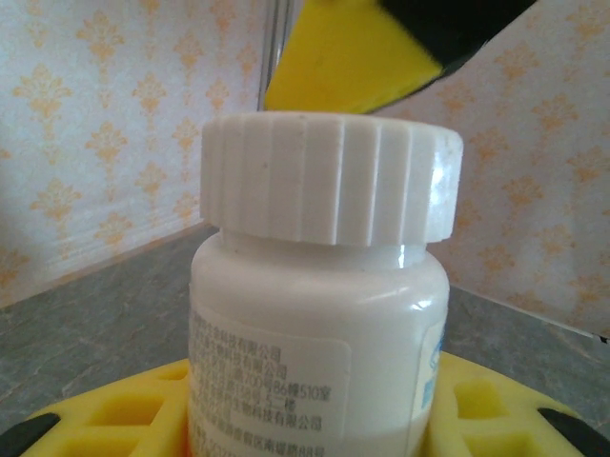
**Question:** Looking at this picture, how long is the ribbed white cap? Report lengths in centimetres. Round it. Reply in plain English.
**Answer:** Approximately 4 cm.

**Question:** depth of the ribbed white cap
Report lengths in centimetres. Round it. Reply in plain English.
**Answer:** It's roughly 4 cm from the lens.

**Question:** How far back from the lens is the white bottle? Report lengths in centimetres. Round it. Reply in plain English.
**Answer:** Looks like 5 cm.

